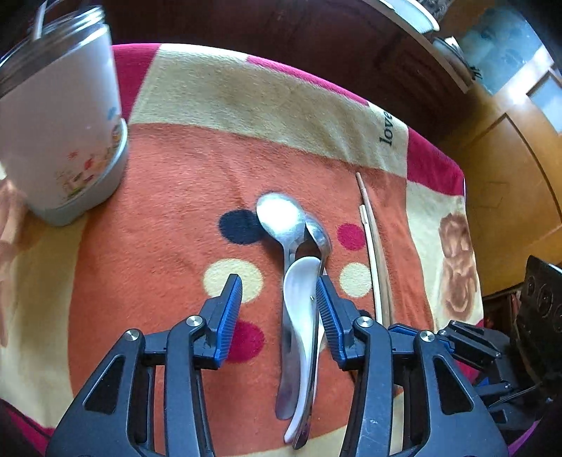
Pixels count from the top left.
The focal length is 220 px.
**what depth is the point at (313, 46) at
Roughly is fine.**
about 60 centimeters

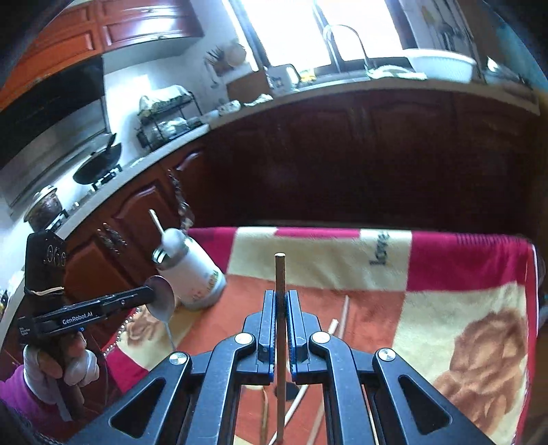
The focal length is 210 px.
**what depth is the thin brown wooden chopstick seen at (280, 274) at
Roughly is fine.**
about 12 centimeters

